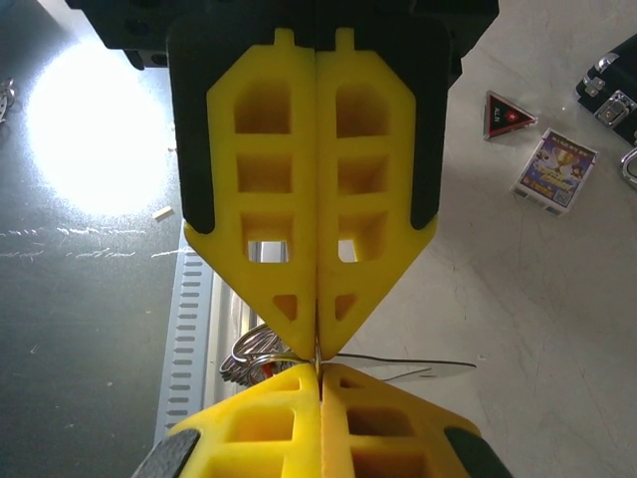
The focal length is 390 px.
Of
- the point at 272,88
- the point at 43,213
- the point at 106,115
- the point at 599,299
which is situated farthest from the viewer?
the point at 106,115

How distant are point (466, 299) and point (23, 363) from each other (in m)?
0.43

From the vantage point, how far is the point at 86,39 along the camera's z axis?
52.6cm

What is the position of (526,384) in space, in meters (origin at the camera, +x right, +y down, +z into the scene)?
(0.195, 0.133, 0.357)

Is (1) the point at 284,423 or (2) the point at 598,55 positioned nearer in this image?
(1) the point at 284,423

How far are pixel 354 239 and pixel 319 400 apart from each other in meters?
0.04

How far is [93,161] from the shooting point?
455 mm

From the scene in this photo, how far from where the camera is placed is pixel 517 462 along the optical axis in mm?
335

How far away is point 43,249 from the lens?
1.361ft

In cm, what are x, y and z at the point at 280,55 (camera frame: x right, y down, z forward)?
(-0.6, -3.3, 6.8)

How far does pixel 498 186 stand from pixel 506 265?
0.301 ft

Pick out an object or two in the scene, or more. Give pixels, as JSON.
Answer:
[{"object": "keyring", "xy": [257, 357]}]

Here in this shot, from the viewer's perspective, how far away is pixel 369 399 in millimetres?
73

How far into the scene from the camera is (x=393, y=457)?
0.06m

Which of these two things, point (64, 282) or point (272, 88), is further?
point (64, 282)

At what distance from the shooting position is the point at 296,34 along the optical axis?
2.71 inches

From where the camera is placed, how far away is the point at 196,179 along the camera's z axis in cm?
7.1

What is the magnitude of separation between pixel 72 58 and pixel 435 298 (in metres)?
0.55
